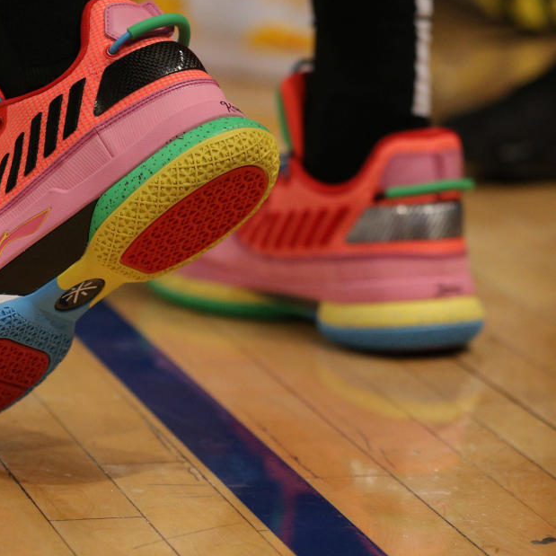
Query: How far off is the pink and coral sneaker @ (47, 225) from whoever took this picture?
Result: 35.5 inches
Query: how big is the yellow midsole accent @ (164, 199) lengthwise
Result: 5.2 inches
Query: Estimate the distance from the camera to the yellow midsole accent @ (164, 199).
Result: 34.1 inches
